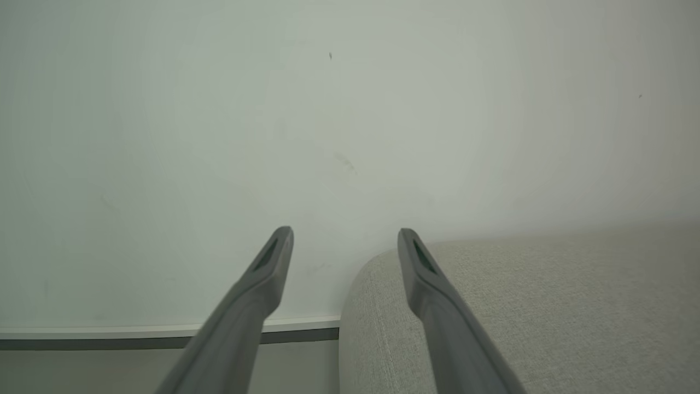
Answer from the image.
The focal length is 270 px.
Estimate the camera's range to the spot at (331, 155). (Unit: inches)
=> 17.9 in.
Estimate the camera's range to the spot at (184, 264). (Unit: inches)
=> 20.7 in.
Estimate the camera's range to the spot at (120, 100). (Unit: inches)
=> 15.4 in.
